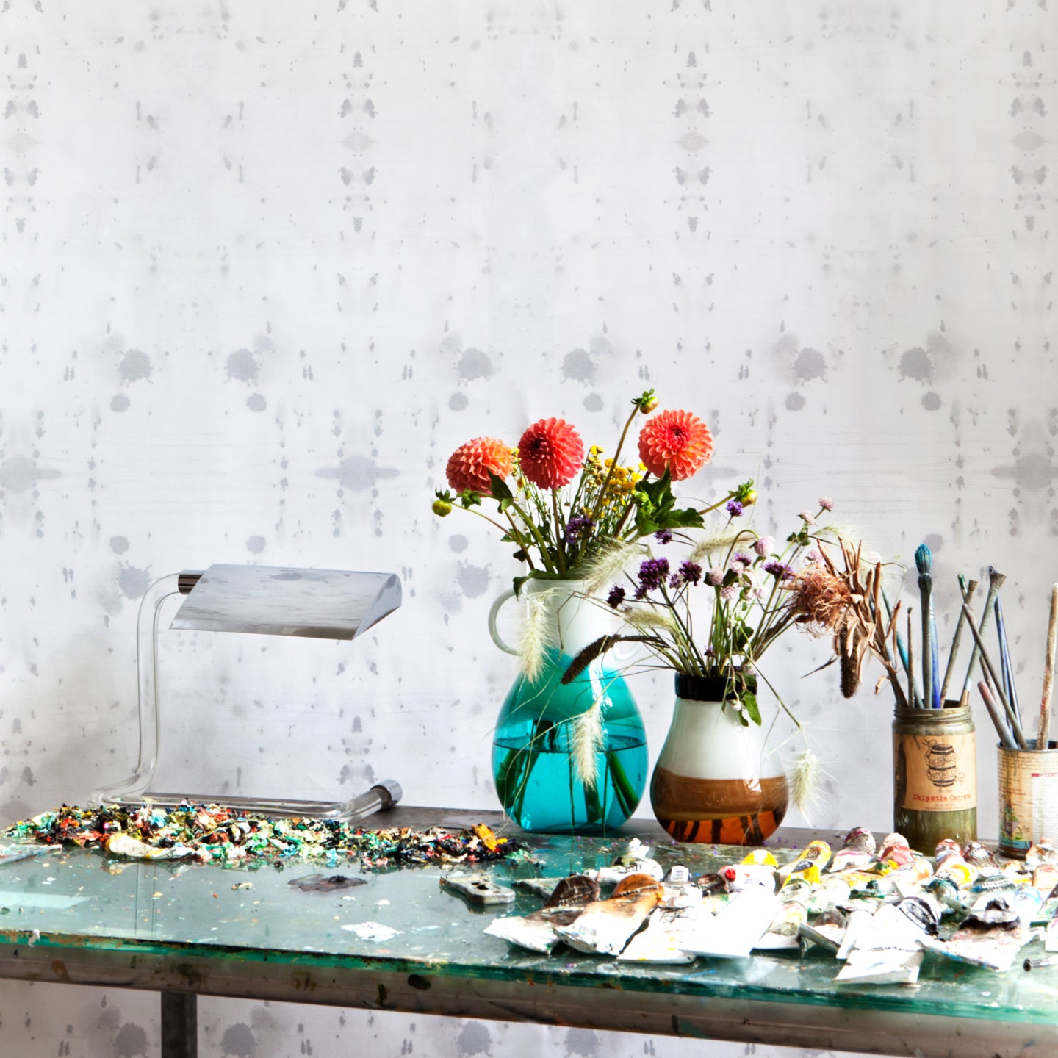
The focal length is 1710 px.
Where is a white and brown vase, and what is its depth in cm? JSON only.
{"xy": [716, 771], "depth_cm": 209.3}
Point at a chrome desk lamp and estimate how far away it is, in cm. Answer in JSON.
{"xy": [260, 616], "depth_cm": 234.4}
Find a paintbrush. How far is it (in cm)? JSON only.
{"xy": [928, 627], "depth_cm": 205.9}
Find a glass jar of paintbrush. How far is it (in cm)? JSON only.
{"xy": [933, 730], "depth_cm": 203.4}
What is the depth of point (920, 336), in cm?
249.9
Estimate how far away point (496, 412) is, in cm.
263.8
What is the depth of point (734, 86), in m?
2.554
